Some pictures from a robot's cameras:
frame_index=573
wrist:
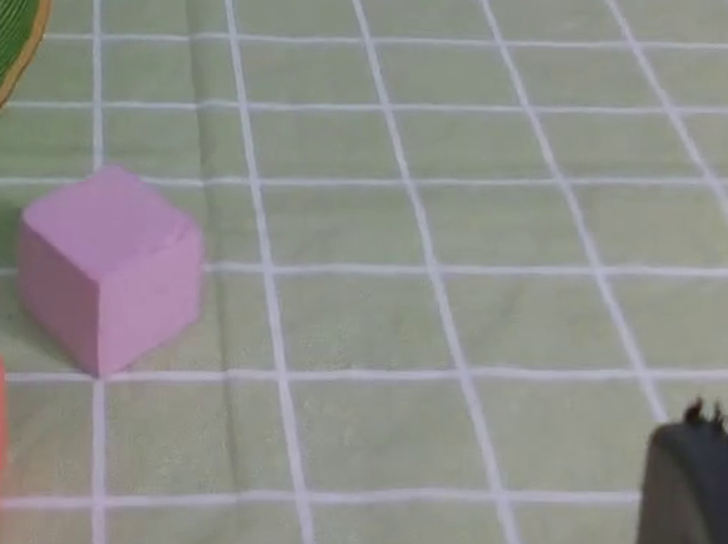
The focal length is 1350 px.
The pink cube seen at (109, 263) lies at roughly 34 centimetres from the camera.
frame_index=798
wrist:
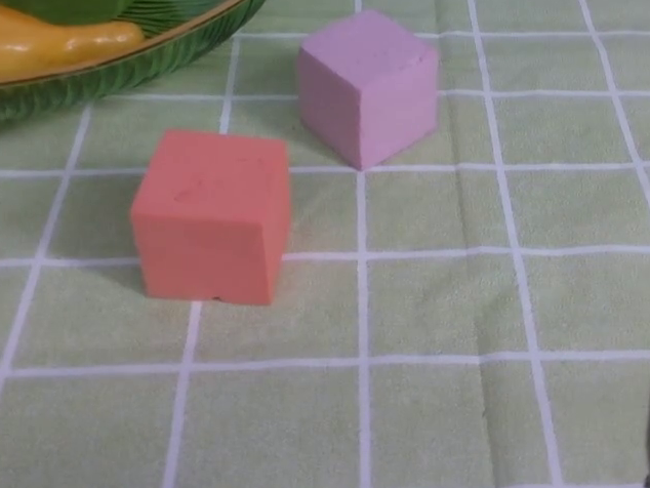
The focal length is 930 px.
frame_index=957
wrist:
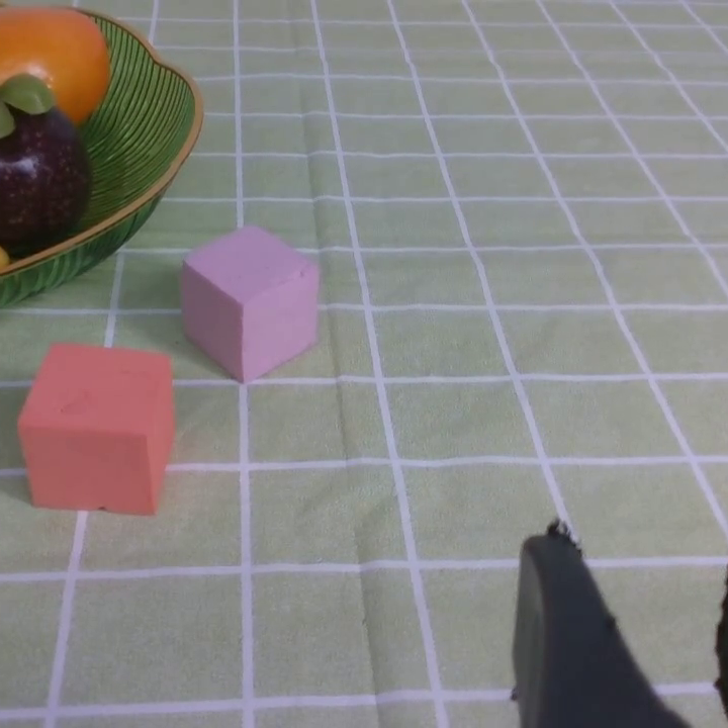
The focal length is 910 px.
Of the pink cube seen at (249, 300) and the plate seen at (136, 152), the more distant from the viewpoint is the plate.
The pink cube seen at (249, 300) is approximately 5 centimetres in width.
